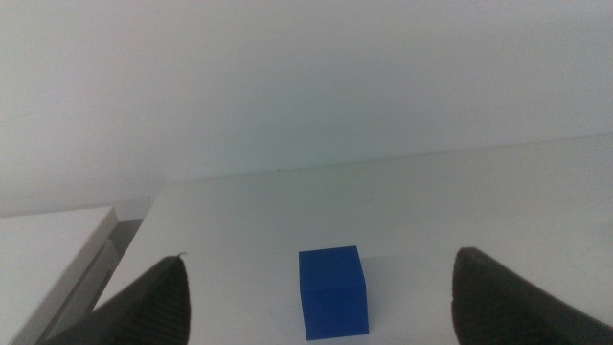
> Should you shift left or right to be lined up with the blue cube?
right
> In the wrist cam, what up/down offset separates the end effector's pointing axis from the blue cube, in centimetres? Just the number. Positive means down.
12.5
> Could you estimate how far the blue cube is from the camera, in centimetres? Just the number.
32.2
